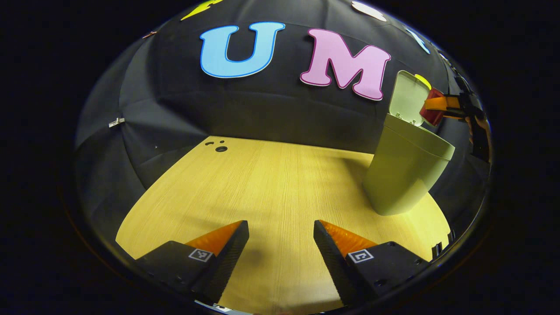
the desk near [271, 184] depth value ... 42.2 cm
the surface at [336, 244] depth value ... 9.2 cm
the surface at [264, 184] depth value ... 41.7 cm
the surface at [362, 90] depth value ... 41.6 cm
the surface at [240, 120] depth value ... 57.9 cm
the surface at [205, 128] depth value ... 60.6 cm
